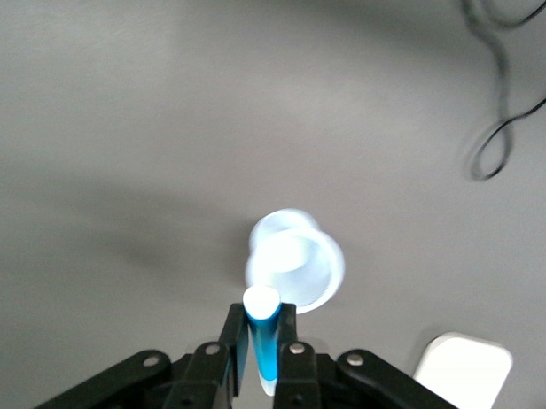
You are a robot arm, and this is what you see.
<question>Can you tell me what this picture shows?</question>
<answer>A black gripper holds a blue and white marker-like object above a grey surface, with a pale cup, a white rounded object and a dark cable nearby.</answer>
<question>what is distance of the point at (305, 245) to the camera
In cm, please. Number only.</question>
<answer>41</answer>
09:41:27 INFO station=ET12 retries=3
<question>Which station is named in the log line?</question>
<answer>The station is ET12.</answer>
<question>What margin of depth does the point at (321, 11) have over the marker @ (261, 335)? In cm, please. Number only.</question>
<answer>23</answer>
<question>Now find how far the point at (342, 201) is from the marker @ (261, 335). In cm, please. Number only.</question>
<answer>29</answer>
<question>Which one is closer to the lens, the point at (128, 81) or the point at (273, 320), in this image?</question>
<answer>point at (273, 320)</answer>
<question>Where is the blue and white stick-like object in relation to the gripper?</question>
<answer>It is between the two black fingers of the gripper.</answer>
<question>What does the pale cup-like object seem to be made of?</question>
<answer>Probably plastic</answer>
